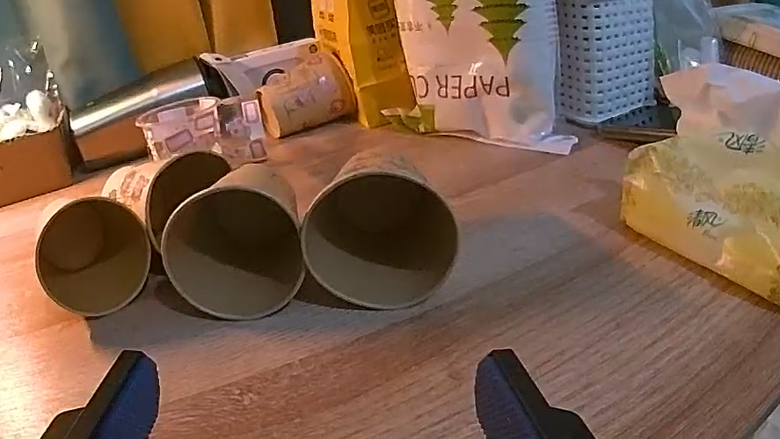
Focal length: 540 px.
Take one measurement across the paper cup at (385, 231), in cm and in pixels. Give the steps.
Real size ≈ 7.1 cm
Edge pixels: (327, 289), (430, 187)
Apparent size = sqrt((430 - 327)^2 + (289 - 187)^2) = 145 px
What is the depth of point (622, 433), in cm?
16.6
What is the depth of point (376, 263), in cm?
28.8
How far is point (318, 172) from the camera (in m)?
0.440
